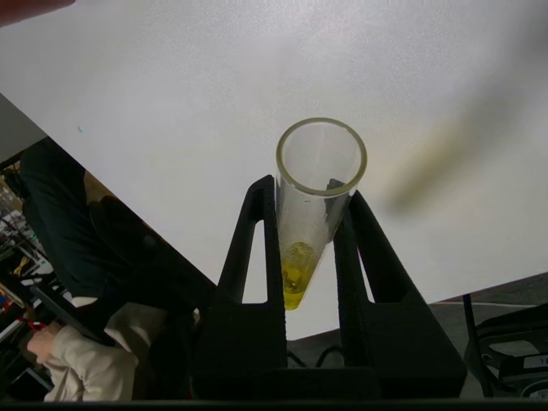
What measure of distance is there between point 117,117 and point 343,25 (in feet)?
0.818

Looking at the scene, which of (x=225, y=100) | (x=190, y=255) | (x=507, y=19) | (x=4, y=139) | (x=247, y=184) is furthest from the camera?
(x=4, y=139)

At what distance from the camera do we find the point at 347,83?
0.731 ft

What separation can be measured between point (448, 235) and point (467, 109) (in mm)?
92

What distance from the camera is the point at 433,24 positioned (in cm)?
18.2

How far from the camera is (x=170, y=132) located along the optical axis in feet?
1.100

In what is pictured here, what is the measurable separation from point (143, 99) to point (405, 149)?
0.228 metres

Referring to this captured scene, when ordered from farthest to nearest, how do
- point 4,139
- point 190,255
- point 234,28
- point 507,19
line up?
1. point 4,139
2. point 190,255
3. point 234,28
4. point 507,19

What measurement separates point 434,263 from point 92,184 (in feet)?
3.905

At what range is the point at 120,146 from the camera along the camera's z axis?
389mm

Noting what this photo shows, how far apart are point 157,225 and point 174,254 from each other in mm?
780

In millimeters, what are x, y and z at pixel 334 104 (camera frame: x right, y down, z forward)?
(39, -65, 235)

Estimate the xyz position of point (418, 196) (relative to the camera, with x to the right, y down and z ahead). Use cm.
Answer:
(9.6, -0.6, 24.5)

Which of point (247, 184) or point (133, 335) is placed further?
point (133, 335)

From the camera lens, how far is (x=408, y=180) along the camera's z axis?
242 millimetres

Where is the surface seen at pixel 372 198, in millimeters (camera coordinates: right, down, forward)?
(71, -5, 266)

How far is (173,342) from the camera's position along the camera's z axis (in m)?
1.190

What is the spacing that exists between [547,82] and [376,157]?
0.097 metres

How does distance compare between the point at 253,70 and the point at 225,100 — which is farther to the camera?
the point at 225,100

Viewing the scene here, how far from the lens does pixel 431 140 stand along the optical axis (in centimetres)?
21.9

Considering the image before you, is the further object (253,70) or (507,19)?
(253,70)

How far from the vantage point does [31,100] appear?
16.71 inches

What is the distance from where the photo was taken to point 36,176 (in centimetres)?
108.9
